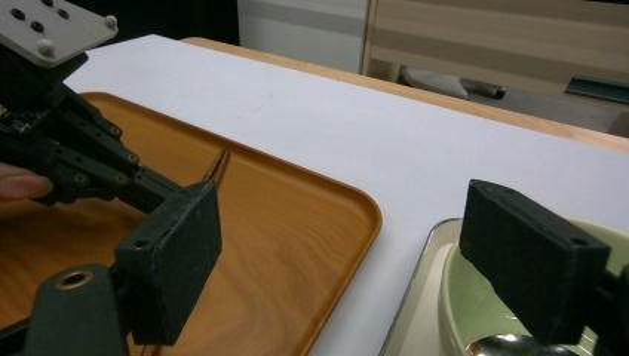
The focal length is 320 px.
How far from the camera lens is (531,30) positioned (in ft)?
3.62

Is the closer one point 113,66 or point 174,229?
point 174,229

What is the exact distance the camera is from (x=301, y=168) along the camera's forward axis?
272mm

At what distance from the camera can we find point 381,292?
19.4 cm

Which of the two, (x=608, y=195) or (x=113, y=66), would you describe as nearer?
(x=608, y=195)

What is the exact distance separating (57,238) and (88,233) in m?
0.02

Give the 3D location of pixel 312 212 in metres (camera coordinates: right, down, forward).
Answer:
(-0.001, 0.027, 0.243)

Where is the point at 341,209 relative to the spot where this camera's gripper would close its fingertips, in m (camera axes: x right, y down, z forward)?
(0.013, 0.018, 0.134)

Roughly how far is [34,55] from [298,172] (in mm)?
179

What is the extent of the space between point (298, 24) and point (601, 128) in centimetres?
164.6

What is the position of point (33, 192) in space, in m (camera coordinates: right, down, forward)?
(-0.145, 0.008, 0.165)

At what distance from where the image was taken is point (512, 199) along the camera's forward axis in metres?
0.08

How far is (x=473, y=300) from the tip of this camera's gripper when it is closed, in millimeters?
98

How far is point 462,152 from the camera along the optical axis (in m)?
0.32

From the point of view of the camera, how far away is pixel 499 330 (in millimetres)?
161

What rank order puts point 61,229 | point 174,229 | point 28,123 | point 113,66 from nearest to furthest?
point 174,229 → point 28,123 → point 61,229 → point 113,66

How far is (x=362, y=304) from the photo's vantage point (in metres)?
0.19

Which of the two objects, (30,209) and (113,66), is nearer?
(30,209)

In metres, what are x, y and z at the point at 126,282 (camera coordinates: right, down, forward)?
(-0.037, 0.021, 0.063)

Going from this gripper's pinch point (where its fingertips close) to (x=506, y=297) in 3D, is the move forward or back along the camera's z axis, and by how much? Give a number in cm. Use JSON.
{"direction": "back", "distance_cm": 3.1}

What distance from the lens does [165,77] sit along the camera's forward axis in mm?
452

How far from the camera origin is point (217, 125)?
0.35 meters

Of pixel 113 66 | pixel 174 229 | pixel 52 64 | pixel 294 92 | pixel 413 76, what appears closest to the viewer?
pixel 174 229

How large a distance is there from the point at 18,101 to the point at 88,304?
17.2 cm

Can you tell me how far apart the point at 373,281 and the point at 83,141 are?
201mm

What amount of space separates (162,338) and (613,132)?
2072 millimetres

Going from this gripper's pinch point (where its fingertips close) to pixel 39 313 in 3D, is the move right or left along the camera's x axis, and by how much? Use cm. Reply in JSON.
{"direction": "left", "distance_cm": 5.2}
